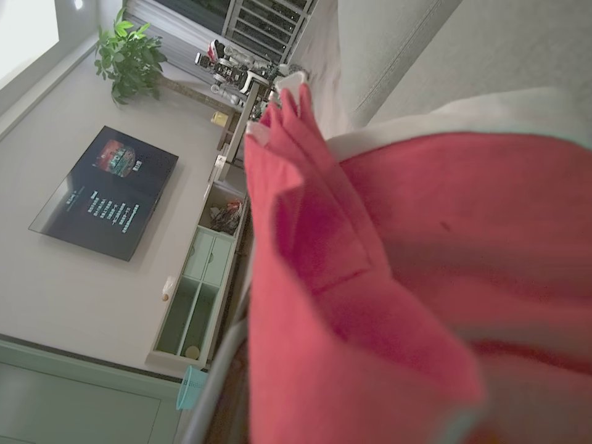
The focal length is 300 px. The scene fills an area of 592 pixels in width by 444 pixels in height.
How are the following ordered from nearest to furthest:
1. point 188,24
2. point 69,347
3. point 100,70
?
1. point 69,347
2. point 100,70
3. point 188,24

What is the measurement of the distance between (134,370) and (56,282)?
0.86m

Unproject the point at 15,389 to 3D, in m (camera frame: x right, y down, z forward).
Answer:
(-2.153, 1.278, 2.014)

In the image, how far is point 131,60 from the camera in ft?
9.89

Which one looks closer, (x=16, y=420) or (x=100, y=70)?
(x=16, y=420)

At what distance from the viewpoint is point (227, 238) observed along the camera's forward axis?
2.46m

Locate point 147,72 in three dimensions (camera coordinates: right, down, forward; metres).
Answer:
(-1.549, -1.562, 3.172)

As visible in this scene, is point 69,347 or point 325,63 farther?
point 325,63

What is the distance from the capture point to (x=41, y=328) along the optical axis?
1.87 m

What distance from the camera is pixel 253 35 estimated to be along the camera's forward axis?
3.85 m

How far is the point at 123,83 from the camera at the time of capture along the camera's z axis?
3.10 metres

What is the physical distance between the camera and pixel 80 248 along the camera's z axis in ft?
7.34

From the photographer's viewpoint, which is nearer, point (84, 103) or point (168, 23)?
point (84, 103)

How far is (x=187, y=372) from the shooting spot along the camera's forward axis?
1802 mm

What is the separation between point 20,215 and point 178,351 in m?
1.63

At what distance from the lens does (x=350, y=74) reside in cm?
58.0

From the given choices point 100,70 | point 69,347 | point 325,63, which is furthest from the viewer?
point 100,70

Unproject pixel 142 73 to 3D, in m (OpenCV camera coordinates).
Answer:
(-1.588, -1.538, 3.142)

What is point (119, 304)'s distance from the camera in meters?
2.16

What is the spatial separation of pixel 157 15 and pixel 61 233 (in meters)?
2.88

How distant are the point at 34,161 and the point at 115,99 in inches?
42.22

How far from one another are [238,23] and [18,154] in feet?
9.19

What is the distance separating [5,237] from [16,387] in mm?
1159
